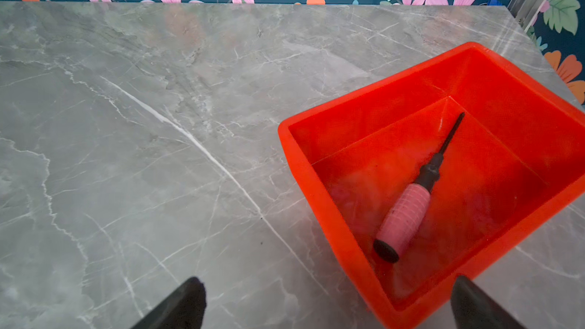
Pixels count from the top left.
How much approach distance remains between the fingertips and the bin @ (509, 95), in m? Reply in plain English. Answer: Still 0.141 metres.
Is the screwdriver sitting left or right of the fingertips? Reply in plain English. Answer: I'm going with right.
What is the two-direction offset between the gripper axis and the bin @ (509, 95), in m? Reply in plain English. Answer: Move the gripper 0.160 metres to the right and 0.036 metres up.
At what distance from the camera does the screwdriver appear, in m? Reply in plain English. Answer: 0.178 metres, roughly.
